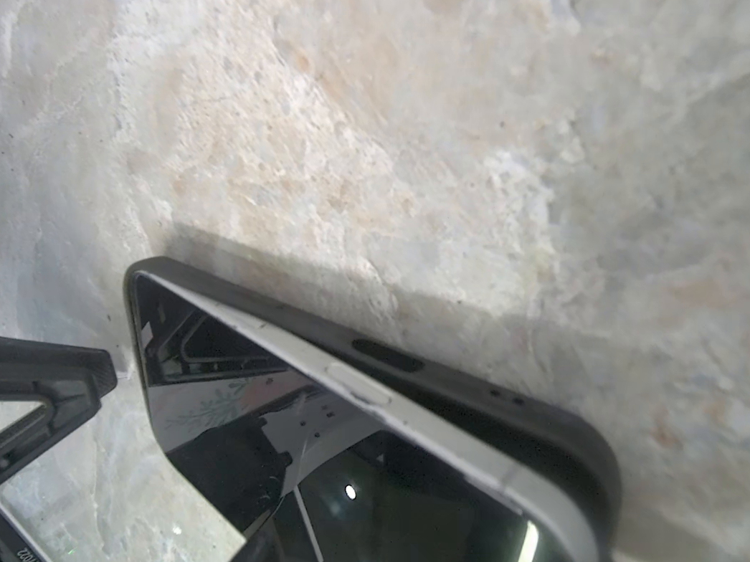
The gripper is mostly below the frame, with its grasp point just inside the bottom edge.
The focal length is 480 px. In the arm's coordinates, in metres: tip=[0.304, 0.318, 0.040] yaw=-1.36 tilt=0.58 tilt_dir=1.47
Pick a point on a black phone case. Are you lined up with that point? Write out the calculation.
Black phone case: at (513, 405)
Spot straight below the gripper: (471, 483)
Offset right in the picture ≈ 0.011 m
Offset up in the picture ≈ 0.026 m
Picture right, in the arm's axes = (cos(yaw), sin(yaw)) = (cos(-1.36), sin(-1.36)) = (0.209, -0.978)
Picture up, in the arm's axes = (-sin(yaw), cos(yaw)) = (0.978, 0.209)
Move = offset right · picture right + offset up · picture up = 0.011 · (0.209, -0.978) + 0.026 · (0.978, 0.209) = (0.028, -0.005) m
New position = tip + move = (0.304, 0.318) + (0.028, -0.005) = (0.332, 0.313) m
Length of the move = √(0.028² + (-0.005)²) = 0.028 m
Lined up (within 0.02 m)? 0.028 ≥ 0.02, so no
